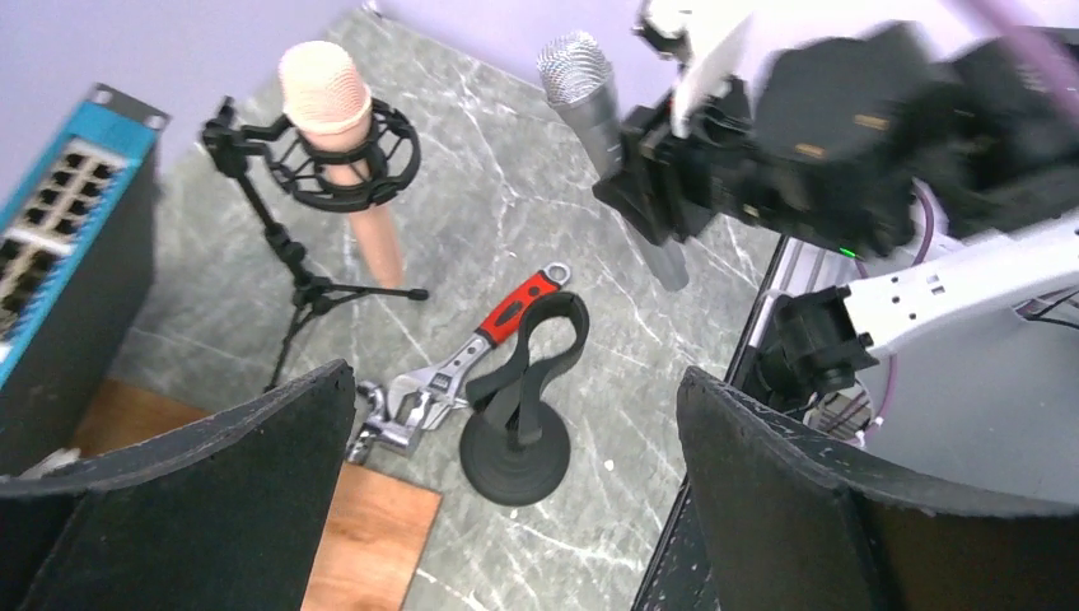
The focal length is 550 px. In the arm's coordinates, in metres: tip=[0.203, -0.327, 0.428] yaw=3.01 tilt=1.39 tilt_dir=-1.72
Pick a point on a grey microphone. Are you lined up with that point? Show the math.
Grey microphone: pixel (574, 66)
Going straight down, the gripper lands at: (487, 539)
Offset right in the image ~ 0.039 m
Offset up in the image ~ 0.276 m
Image right, in the arm's axes = (cos(yaw), sin(yaw)) = (cos(3.01), sin(3.01)) = (-0.991, 0.131)
Image up, in the arm's axes = (-sin(yaw), cos(yaw)) = (-0.131, -0.991)
Move = offset right * image right + offset up * image up = 0.039 * (-0.991, 0.131) + 0.276 * (-0.131, -0.991) = (-0.075, -0.268) m
Goal = tip + move = (0.203, -0.327) + (-0.075, -0.268) = (0.128, -0.595) m
Distance to move = sqrt((-0.075)**2 + (-0.268)**2) = 0.278 m
Lined up (within 0.02 m)? 0.278 >= 0.02, so no
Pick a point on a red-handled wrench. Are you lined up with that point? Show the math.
Red-handled wrench: pixel (425, 388)
Going straight down, the gripper lands at: (487, 539)
Offset right in the image ~ -0.071 m
Offset up in the image ~ 0.138 m
Image right, in the arm's axes = (cos(yaw), sin(yaw)) = (cos(3.01), sin(3.01)) = (-0.991, 0.131)
Image up, in the arm's axes = (-sin(yaw), cos(yaw)) = (-0.131, -0.991)
Move = offset right * image right + offset up * image up = -0.071 * (-0.991, 0.131) + 0.138 * (-0.131, -0.991) = (0.052, -0.146) m
Goal = tip + move = (0.203, -0.327) + (0.052, -0.146) = (0.255, -0.473) m
Distance to move = sqrt(0.052**2 + (-0.146)**2) = 0.155 m
Lined up (within 0.02 m)? 0.155 >= 0.02, so no
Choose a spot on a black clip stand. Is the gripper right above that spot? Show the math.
Black clip stand: pixel (230, 149)
Going straight down, the gripper lands at: (487, 539)
Offset right in the image ~ -0.188 m
Offset up in the image ~ 0.208 m
Image right, in the arm's axes = (cos(yaw), sin(yaw)) = (cos(3.01), sin(3.01)) = (-0.991, 0.131)
Image up, in the arm's axes = (-sin(yaw), cos(yaw)) = (-0.131, -0.991)
Move = offset right * image right + offset up * image up = -0.188 * (-0.991, 0.131) + 0.208 * (-0.131, -0.991) = (0.159, -0.231) m
Goal = tip + move = (0.203, -0.327) + (0.159, -0.231) = (0.362, -0.558) m
Distance to move = sqrt(0.159**2 + (-0.231)**2) = 0.280 m
Lined up (within 0.02 m)? 0.280 >= 0.02, so no
